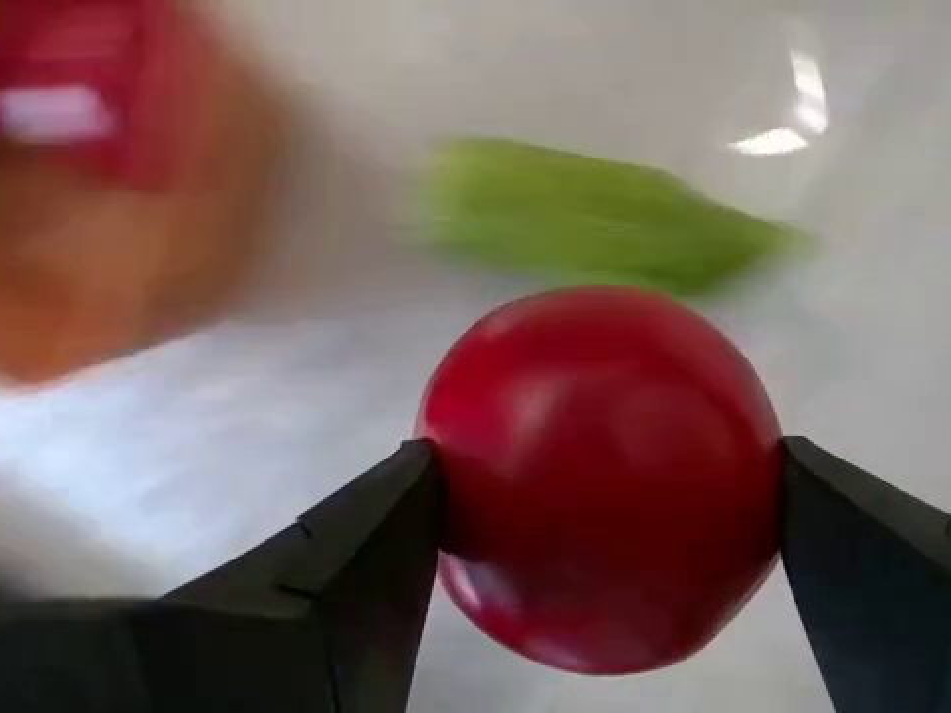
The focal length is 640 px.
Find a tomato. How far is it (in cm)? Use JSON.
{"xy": [599, 424], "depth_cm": 9.2}
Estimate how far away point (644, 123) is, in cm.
23.8
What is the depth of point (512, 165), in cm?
20.8
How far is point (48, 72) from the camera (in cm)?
19.4
